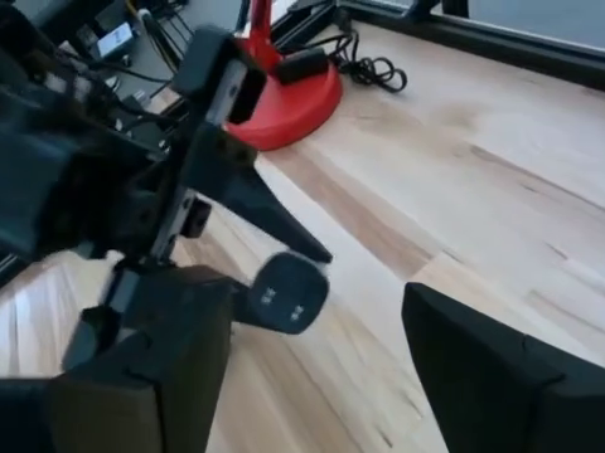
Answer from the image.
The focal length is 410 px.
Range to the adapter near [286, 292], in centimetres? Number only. 16.9
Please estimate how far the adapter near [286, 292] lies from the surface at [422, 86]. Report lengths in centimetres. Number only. 34.2
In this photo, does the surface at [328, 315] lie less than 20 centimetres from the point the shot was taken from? Nope.
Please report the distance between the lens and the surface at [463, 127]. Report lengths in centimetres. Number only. 37.9
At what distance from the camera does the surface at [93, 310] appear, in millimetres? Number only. 193
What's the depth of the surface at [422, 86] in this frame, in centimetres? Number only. 43.3
